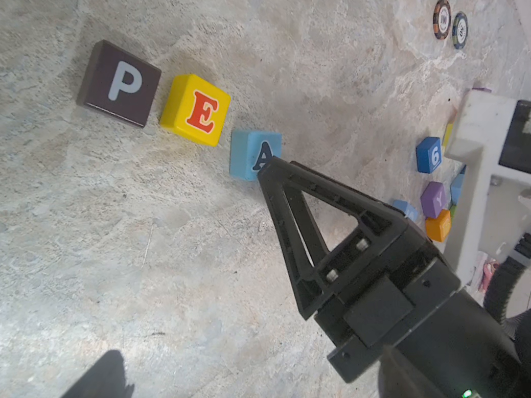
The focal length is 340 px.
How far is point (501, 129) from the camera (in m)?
0.19
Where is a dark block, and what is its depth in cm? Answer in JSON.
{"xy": [120, 82], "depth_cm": 15.8}
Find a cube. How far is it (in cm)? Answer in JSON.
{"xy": [430, 148], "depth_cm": 37.9}
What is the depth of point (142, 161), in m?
0.18
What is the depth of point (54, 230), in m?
0.16
